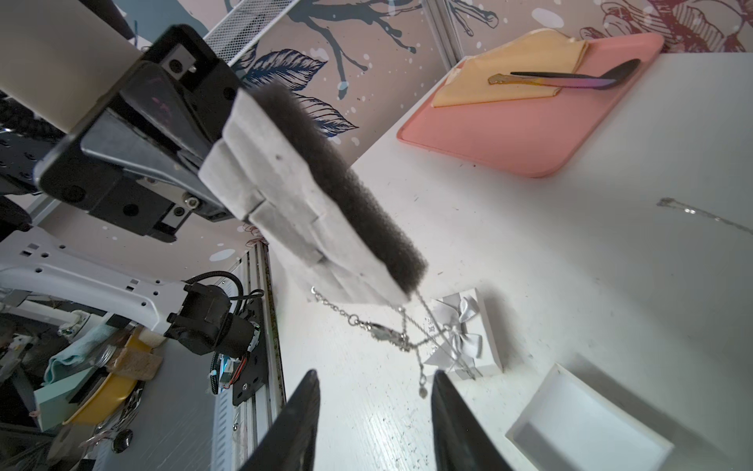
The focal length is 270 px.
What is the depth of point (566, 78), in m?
0.42
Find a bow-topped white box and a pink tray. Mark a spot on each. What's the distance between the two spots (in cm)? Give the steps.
Bow-topped white box: at (459, 311), depth ≈ 27.5 cm
Pink tray: at (521, 136), depth ≈ 41.8 cm
Gap across the image ≈ 26.2 cm
Depth gap = 41.8 - 27.5 = 14.3 cm
Distance = √(gap across the image² + depth gap²) = √(26.2² + 14.3²) = 29.8 cm
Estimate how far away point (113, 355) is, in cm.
60.4
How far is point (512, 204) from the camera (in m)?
0.36
